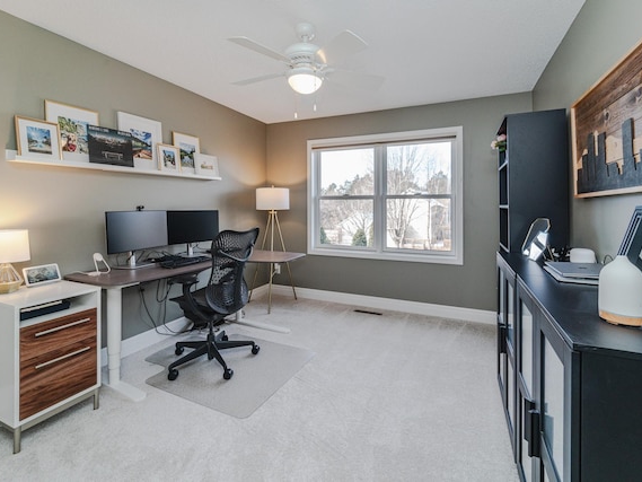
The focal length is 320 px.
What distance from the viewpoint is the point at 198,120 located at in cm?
369

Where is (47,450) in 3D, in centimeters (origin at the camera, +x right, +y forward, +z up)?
(-148, 179, -114)

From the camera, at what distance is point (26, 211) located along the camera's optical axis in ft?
7.70

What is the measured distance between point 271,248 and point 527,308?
12.7 feet

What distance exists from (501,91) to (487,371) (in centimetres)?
284

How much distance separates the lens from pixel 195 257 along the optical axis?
10.6ft

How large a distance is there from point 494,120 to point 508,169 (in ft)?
5.35

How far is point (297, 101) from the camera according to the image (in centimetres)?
384

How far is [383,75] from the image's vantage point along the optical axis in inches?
121

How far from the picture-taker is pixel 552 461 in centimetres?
98

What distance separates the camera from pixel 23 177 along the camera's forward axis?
2.33 m

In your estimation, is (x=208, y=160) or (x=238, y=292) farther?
(x=208, y=160)

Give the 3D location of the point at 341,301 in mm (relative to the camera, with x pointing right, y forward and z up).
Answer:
(291, 4533, -854)

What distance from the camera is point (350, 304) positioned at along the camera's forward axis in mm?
4460

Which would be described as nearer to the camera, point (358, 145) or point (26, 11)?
point (26, 11)

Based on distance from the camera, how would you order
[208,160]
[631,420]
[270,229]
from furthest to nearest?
[270,229] > [208,160] > [631,420]

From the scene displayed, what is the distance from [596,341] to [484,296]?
3223 millimetres

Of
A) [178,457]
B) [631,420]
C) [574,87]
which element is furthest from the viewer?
[574,87]

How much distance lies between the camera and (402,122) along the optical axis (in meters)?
4.03

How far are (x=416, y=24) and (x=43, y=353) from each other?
10.4ft

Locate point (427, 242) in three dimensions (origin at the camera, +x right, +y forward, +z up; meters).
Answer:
(1.35, 4.09, -0.02)

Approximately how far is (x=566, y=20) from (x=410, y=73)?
47.8 inches

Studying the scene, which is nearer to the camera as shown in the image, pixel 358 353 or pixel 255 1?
pixel 255 1
